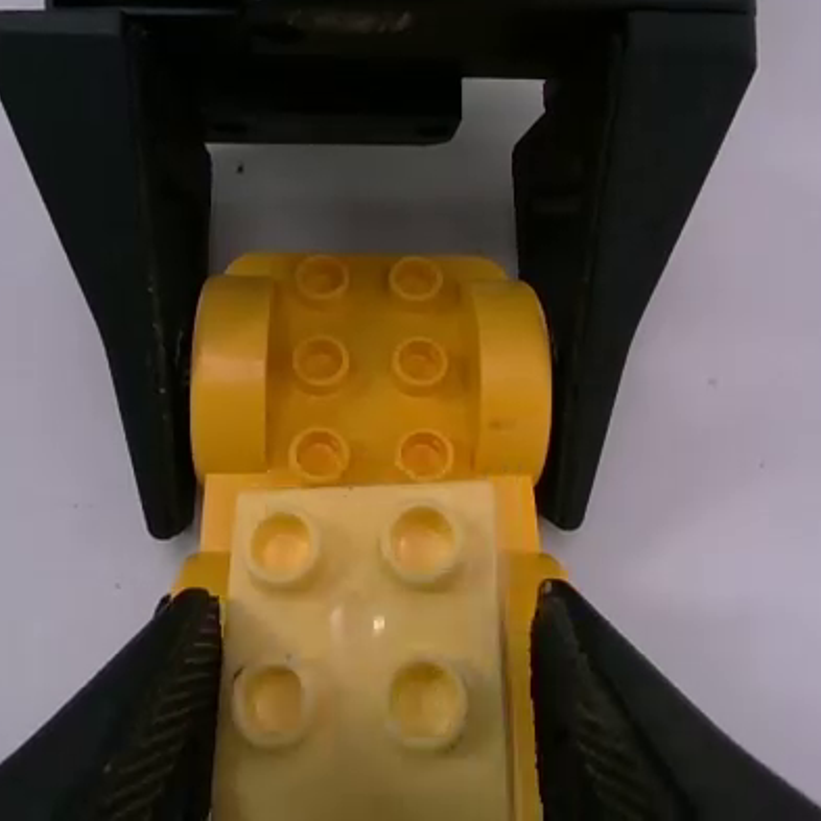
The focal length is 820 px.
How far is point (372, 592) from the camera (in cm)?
9.0
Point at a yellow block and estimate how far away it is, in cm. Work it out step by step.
Pixel: (364, 679)
Opposite edges: (224, 651), (502, 651)
Size in pixels = 502 - 224 = 278 px
True size ~ 3.0 cm
Depth = focal length * true size / size in pixels = 820 * 3.0 / 278 = 8.8 cm
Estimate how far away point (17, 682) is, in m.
0.130
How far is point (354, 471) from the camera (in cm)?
11.8
